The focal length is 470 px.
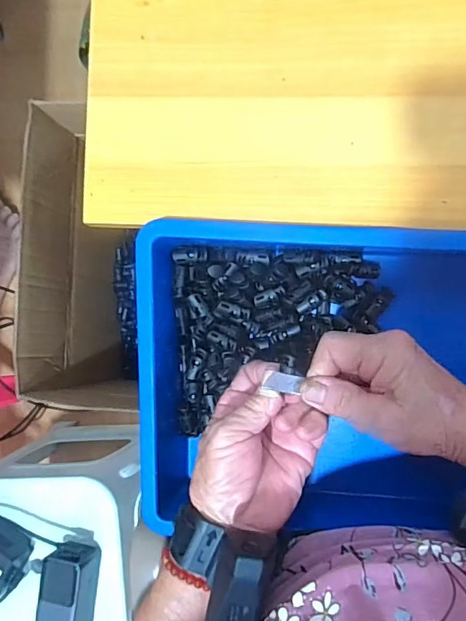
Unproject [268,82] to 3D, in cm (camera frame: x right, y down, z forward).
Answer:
(3.1, -16.3, 35.4)

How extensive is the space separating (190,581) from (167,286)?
217 millimetres

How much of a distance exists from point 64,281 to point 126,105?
392 millimetres

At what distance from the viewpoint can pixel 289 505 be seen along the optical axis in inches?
12.20

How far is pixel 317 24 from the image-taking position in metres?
0.346

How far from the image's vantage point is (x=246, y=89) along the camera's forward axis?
35.9 centimetres

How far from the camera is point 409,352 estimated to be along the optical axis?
0.930 ft

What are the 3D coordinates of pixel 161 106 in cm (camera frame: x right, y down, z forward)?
(-4.8, -14.9, 37.4)

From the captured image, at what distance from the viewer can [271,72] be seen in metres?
0.354

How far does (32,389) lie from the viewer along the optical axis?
0.658 m

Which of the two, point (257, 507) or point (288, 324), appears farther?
point (288, 324)

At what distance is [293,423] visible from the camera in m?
0.321

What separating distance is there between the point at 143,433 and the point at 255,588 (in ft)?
0.507

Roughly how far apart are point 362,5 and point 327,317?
0.741ft

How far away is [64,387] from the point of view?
707 millimetres

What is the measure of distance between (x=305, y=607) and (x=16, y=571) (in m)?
0.538

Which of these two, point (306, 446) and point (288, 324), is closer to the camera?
point (306, 446)

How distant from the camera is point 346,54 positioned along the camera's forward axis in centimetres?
33.9

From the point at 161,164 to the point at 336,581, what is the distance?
319 mm

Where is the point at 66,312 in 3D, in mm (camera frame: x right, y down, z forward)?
(-233, 10, 727)
